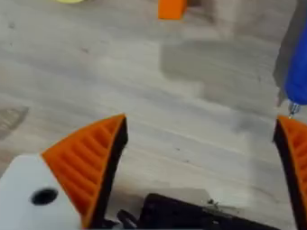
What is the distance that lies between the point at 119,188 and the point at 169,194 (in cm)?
6.9

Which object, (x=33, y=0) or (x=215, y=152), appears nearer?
(x=33, y=0)

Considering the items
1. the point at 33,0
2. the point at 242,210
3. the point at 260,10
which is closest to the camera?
the point at 260,10

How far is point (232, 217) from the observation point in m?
0.457

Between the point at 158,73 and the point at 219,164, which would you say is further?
the point at 219,164

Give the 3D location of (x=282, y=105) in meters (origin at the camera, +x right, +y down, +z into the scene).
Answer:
(0.154, -0.012, 0.380)

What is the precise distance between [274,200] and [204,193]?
96 millimetres

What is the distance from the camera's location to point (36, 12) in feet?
1.243

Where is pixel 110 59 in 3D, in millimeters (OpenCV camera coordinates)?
(-49, -65, 389)

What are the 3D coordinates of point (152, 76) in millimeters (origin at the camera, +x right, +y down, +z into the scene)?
(0, -46, 390)

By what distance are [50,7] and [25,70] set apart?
0.085 meters

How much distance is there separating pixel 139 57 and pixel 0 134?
217 mm

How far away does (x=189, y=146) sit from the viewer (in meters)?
0.424

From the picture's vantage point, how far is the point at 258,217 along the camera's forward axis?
457 millimetres

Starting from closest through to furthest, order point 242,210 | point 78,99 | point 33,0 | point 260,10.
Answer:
point 260,10 < point 33,0 < point 78,99 < point 242,210

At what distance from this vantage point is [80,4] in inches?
14.44

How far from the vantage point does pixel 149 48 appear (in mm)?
377

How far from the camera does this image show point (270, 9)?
337 millimetres

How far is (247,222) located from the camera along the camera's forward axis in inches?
17.87

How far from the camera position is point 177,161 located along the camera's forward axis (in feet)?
1.432

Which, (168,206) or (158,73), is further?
(168,206)

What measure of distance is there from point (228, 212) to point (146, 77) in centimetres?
22.4

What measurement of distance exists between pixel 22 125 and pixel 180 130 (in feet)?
0.668
